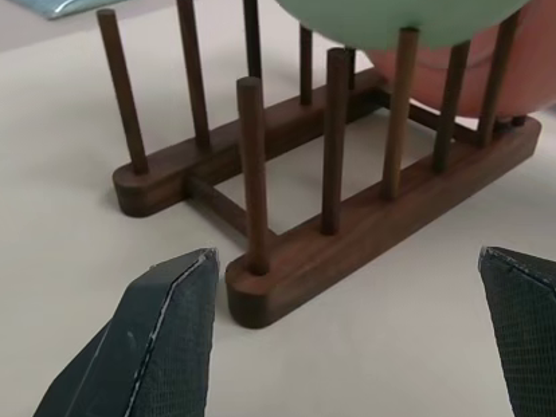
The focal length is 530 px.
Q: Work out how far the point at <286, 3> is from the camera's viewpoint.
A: 240 millimeters
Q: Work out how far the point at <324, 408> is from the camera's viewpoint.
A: 168 millimeters
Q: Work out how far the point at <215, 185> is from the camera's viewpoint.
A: 277 millimeters
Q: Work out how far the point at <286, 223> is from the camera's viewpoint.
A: 254 millimeters
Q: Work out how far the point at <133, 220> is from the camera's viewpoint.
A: 255 millimeters
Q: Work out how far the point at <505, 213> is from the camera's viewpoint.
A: 256 millimeters
